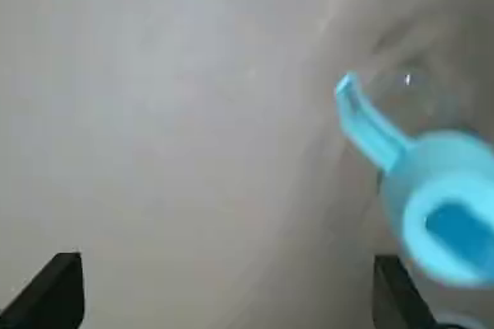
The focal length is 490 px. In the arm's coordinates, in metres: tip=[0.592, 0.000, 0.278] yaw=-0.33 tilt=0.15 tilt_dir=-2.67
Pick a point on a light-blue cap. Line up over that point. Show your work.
Light-blue cap: pixel (451, 220)
Where the gripper would land: (288, 84)
Error right in the image ~ 0.095 m
Error up in the image ~ -0.035 m
Image right, in the arm's axes = (cos(yaw), sin(yaw)) = (cos(-0.33), sin(-0.33)) = (0.946, -0.324)
Image up, in the arm's axes = (-sin(yaw), cos(yaw)) = (0.324, 0.946)
Move = error right * image right + error up * image up = 0.095 * (0.946, -0.324) + (-0.035) * (0.324, 0.946) = (0.079, -0.064) m
Goal = tip + move = (0.592, 0.000) + (0.079, -0.064) = (0.671, -0.064) m
Length of the move = sqrt(0.079**2 + (-0.064)**2) = 0.102 m
Lined up already (within 0.02 m)? 0.102 >= 0.02, so no
